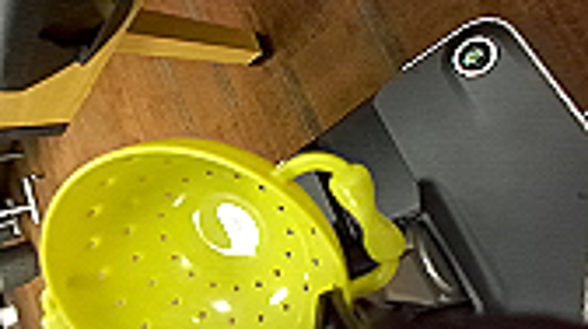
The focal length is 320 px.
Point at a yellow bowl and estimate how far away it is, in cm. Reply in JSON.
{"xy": [183, 246], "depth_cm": 16.7}
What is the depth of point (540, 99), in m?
0.42
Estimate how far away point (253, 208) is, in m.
0.16
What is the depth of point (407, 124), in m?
0.54
